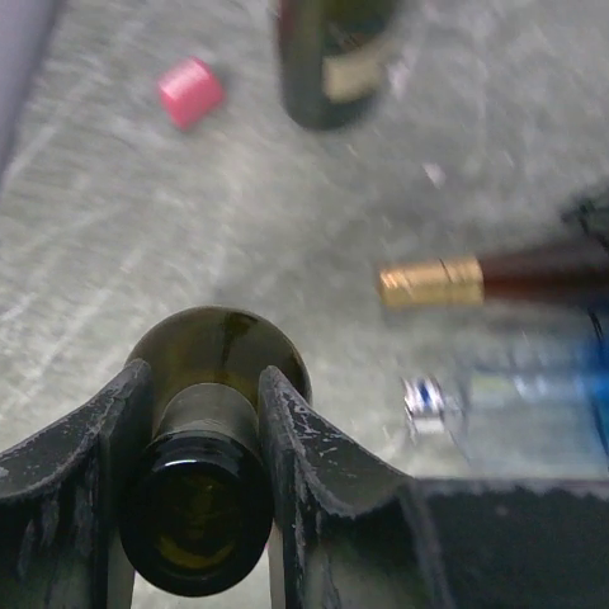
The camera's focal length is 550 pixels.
With equal real widths, which would appear wider in the image: the brown wine bottle near column 558, row 272 or the dark bottle near column 197, row 508?

the dark bottle

If this scene were split into depth-ordered layers for compositing, would the layer for the brown wine bottle near column 558, row 272 sit below the layer for the dark bottle near column 197, row 508?

yes

If I exchange the positions of the gold foil cap near column 443, row 282 and the dark bottle near column 197, row 508, which way does the gold foil cap near column 443, row 282 travel in this photo, right or left?

left

Does moving the dark bottle near column 197, row 508 leftward, as the camera sees it, eat into the gap between it and the brown wine bottle near column 558, row 272?

no

Suppose the brown wine bottle near column 558, row 272 is to be moved into the gold foil cap near column 443, row 282's column of the photo. Is the needed shift toward the left?

yes

